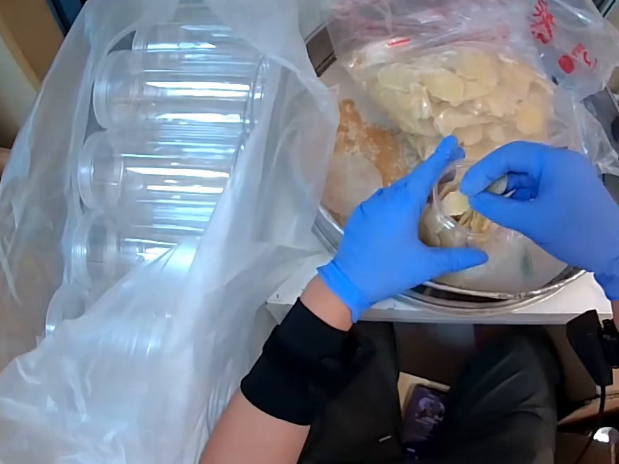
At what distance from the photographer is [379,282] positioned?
0.34 m

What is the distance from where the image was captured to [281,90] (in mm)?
410

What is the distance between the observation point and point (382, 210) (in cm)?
34.8

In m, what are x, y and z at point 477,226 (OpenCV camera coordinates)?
(0.149, -0.006, 0.365)

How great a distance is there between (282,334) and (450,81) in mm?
324

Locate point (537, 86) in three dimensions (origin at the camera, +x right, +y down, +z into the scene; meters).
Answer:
(0.271, -0.188, 0.459)

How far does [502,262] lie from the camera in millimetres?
474

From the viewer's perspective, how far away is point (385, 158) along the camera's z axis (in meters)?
0.53

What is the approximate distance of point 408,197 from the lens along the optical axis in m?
0.34

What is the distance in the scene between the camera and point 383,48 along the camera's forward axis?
55.2 centimetres

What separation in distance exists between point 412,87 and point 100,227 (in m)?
0.38

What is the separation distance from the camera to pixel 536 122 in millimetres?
466

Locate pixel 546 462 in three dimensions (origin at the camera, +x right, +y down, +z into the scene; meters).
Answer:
(0.310, 0.321, 0.463)

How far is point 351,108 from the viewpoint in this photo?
563 mm

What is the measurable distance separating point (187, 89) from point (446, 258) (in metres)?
0.29
